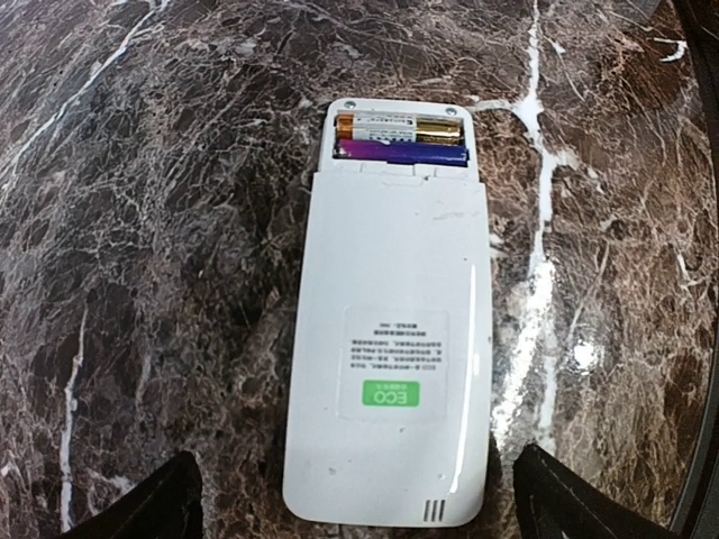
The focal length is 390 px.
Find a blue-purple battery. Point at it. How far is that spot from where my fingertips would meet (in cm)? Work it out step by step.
Where the fingertips would meet: at (359, 475), depth: about 9.2 cm
Blue-purple battery: at (367, 151), depth: about 12.2 cm
Forward = object depth - fingertip depth = 12.2 - 9.2 = 3.0 cm
Right of the fingertips: about 0.3 cm
Down from the fingertips: about -9.3 cm
Straight-line distance = sqrt(forward^2 + right^2 + down^2) = sqrt(3.0^2 + 0.3^2 + (-9.3)^2) = 9.8 cm
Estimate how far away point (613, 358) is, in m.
0.112
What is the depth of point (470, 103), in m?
0.144
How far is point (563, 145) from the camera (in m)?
0.137
